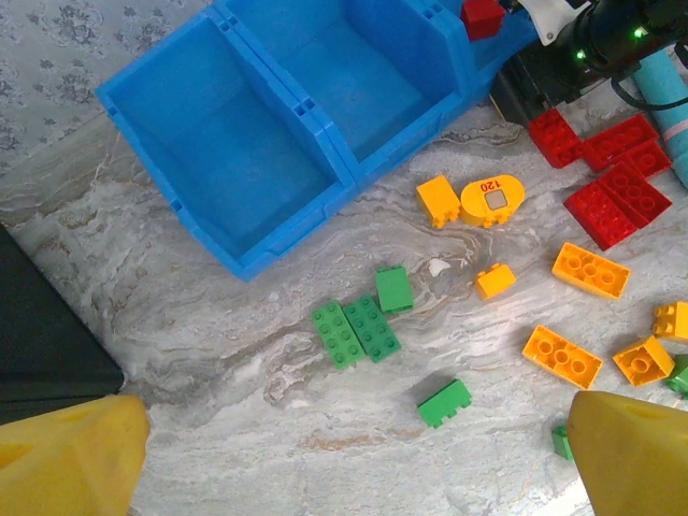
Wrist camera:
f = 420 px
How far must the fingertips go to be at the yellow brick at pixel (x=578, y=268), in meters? 0.385
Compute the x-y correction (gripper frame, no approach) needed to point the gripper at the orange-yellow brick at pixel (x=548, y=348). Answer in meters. right: 0.183 and down: 0.175
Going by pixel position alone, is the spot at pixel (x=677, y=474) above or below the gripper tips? below
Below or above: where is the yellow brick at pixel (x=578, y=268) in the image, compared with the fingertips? above
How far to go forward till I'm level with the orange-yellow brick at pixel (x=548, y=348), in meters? 0.253
